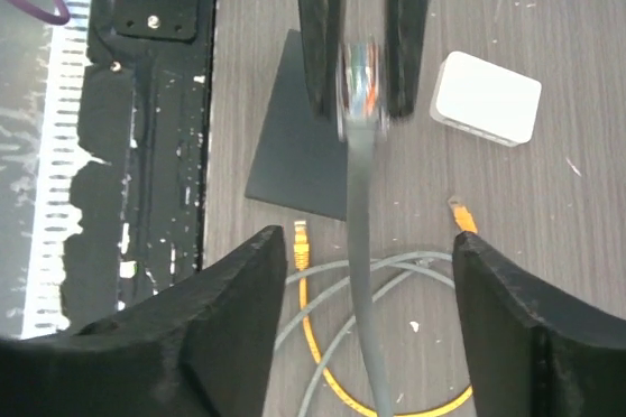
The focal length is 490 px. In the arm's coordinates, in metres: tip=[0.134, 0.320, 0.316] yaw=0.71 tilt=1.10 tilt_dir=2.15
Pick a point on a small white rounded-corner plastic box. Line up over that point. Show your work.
Small white rounded-corner plastic box: at (484, 103)
Going straight down, the gripper lands at: (288, 269)
Gap right in the picture: about 0.182 m
Gap up in the picture: about 0.163 m
Picture right, in the arm's axes = (cos(yaw), sin(yaw)) = (cos(0.71), sin(0.71)) = (0.758, 0.652)
Picture up, in the arm's axes = (-sin(yaw), cos(yaw)) = (-0.652, 0.758)
Move = gap right * picture right + gap up * picture up = 0.182 * (0.758, 0.652) + 0.163 * (-0.652, 0.758) = (0.032, 0.242) m
Target = tip + move = (0.134, 0.320) + (0.032, 0.242) = (0.166, 0.562) m
Length of the move = sqrt(0.032^2 + 0.242^2) = 0.244 m
Lined up already (within 0.02 m)? 0.244 >= 0.02, so no
